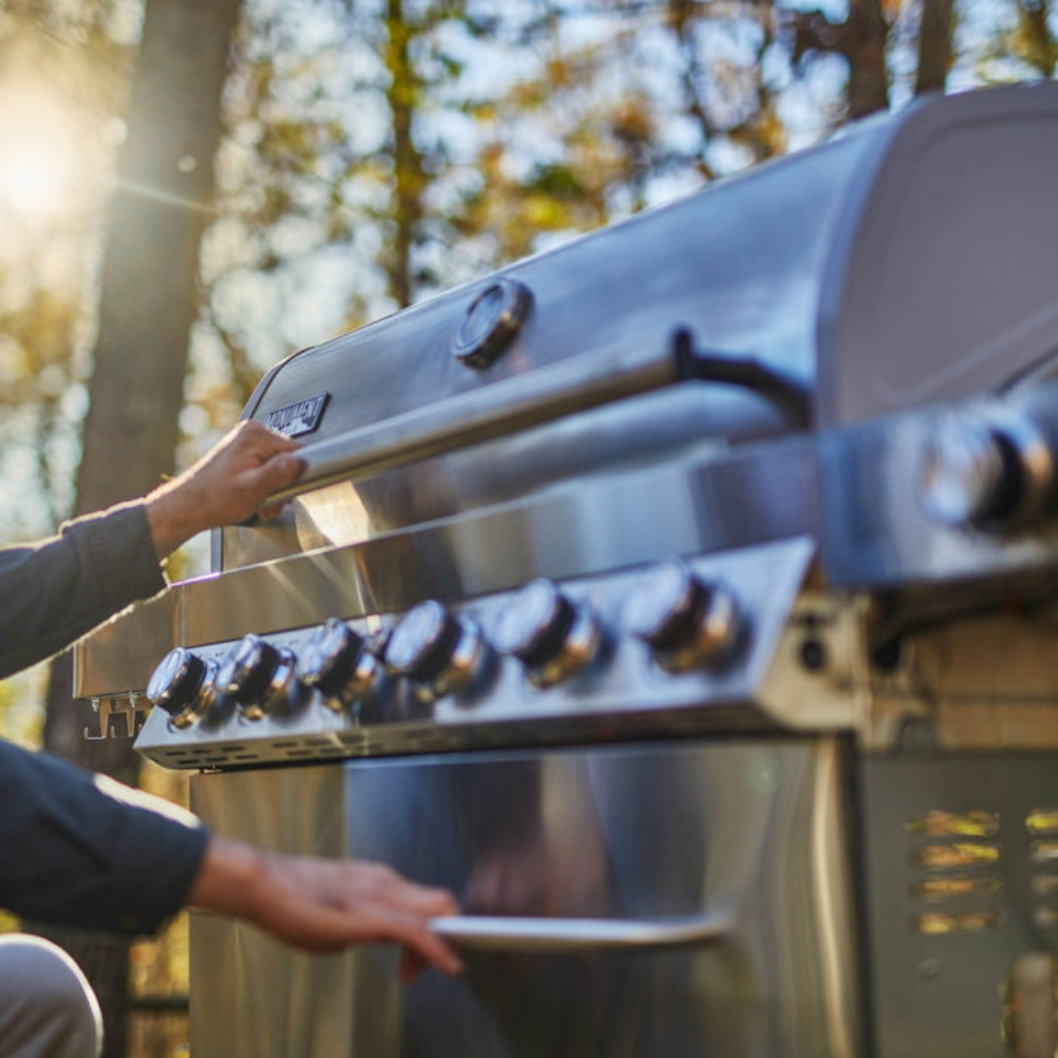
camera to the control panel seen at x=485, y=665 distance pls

68.7 in

